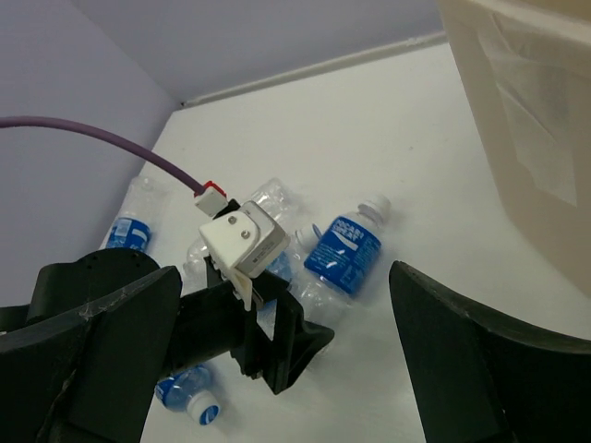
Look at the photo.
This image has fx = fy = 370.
Estimate the distance from the camera to pixel column 433, row 132.
46.0 cm
Estimate the distance from the camera to pixel column 423, row 167.
44.2 cm
Estimate the distance from the camera to pixel column 393, row 429.
32.3 cm
Estimate the distance from the camera to pixel column 331, row 78.
63.0 cm
Estimate the distance from the camera to pixel column 562, row 342.
6.8 cm
Estimate the distance from the camera to pixel column 309, row 248.
43.0 cm
Give an estimate of the distance between pixel column 393, row 429 and pixel column 562, row 342.
30.4 cm
